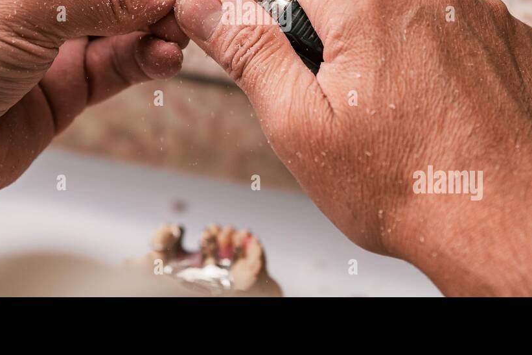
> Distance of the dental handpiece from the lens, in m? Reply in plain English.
I'd estimate 0.429 metres.
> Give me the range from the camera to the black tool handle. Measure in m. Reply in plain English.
The camera is 0.427 metres from the black tool handle.
